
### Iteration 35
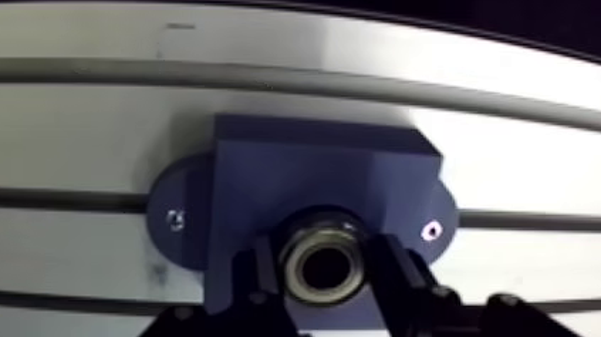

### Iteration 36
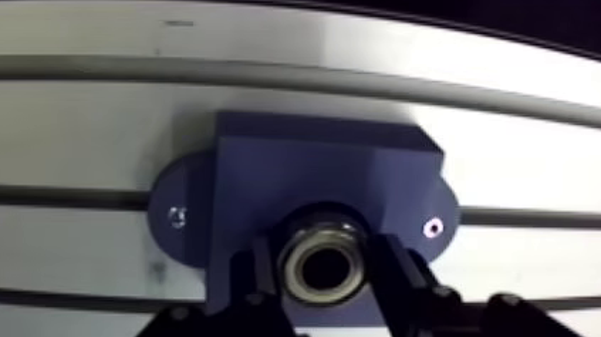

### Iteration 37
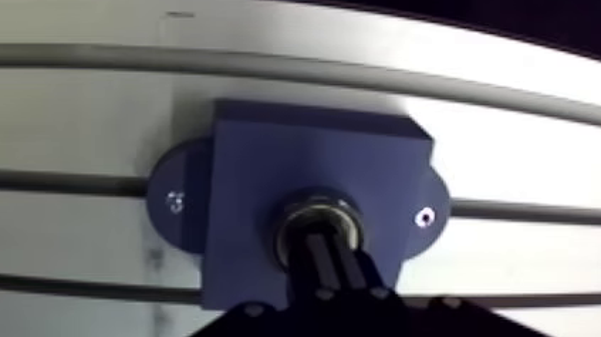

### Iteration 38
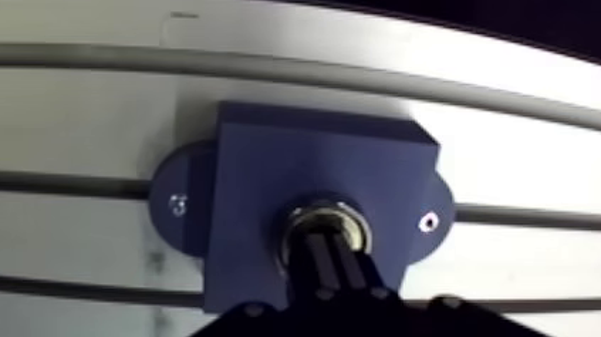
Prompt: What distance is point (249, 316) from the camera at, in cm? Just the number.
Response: 12.5

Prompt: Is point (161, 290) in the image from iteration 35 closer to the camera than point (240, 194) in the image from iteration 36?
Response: no

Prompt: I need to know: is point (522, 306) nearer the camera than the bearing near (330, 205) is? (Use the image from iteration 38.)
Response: no

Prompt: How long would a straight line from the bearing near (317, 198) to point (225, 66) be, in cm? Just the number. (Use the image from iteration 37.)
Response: 5.8

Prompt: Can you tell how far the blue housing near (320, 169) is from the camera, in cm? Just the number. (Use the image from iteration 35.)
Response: 17.3

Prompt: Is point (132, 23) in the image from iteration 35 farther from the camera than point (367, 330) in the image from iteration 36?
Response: no

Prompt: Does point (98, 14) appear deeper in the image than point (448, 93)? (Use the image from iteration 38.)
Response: no

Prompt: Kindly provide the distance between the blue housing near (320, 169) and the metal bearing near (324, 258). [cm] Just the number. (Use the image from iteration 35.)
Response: 2.9

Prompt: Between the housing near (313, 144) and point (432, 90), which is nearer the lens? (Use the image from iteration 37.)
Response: housing near (313, 144)

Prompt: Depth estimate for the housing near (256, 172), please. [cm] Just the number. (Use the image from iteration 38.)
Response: 17.6

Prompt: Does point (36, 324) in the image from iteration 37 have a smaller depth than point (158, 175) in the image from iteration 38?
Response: no

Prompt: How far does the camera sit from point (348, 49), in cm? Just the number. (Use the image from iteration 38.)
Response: 18.9

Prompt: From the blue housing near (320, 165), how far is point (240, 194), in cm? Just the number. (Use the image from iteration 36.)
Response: 2.7

